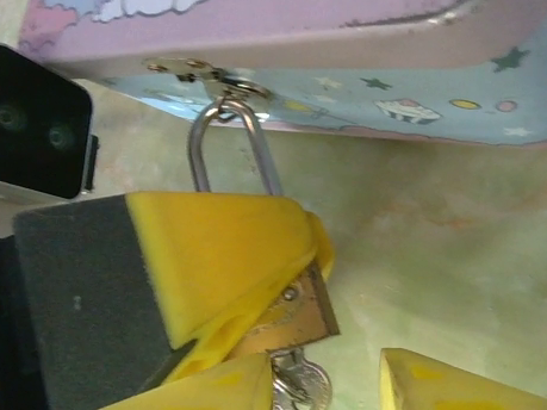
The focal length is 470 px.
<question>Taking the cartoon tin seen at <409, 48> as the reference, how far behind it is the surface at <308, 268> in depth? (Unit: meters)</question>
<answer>0.037 m</answer>
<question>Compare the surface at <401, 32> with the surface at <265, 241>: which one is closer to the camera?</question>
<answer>the surface at <401, 32></answer>
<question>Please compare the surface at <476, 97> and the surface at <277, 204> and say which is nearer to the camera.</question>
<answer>the surface at <476, 97></answer>
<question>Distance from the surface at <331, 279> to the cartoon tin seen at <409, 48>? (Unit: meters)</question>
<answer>0.104 m</answer>
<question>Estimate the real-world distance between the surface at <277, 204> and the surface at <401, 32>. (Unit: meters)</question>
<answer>0.051 m</answer>
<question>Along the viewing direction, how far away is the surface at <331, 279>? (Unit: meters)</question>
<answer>0.164 m</answer>
